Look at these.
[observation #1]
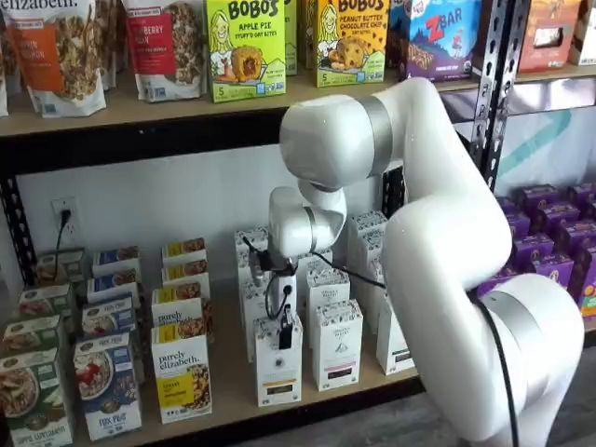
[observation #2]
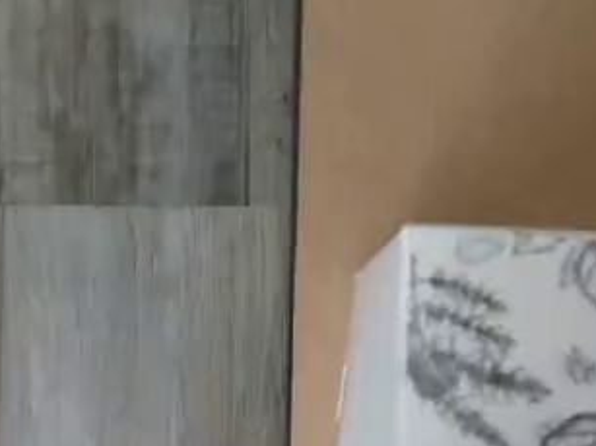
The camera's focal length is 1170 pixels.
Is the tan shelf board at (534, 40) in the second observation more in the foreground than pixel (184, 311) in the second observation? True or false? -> true
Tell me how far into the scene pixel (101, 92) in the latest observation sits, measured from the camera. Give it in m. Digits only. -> 0.396
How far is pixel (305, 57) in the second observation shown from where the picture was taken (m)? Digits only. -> 0.324
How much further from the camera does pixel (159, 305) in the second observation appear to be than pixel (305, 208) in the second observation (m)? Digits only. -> 0.071
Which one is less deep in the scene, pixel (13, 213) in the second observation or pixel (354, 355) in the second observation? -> pixel (354, 355) in the second observation
